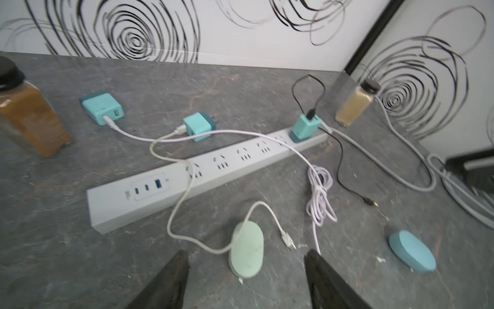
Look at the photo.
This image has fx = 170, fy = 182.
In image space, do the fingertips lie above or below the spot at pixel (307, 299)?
above

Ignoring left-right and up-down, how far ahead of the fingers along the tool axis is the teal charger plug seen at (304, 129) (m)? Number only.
0.223

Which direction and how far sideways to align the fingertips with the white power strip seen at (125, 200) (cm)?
left 13.9

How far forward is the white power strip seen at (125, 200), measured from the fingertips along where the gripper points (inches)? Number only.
3.7

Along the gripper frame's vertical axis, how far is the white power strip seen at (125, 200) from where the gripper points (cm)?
down 4.4

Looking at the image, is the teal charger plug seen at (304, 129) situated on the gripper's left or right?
right

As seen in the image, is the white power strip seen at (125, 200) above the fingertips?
yes

